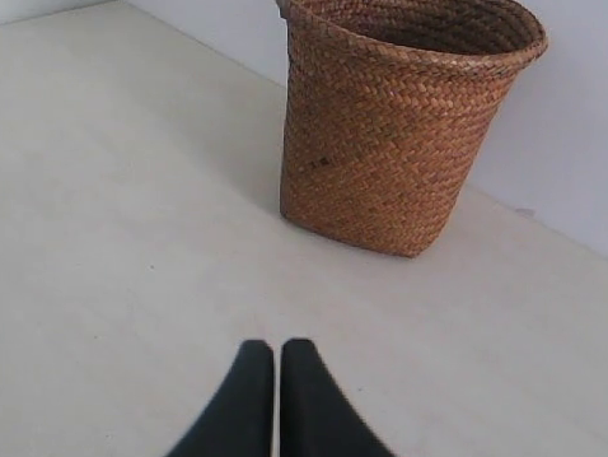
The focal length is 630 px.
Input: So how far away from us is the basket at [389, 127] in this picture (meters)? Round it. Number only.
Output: 0.56
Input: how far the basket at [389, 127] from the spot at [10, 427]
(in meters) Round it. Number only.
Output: 0.39
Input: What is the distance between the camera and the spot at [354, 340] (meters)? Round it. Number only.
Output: 0.57
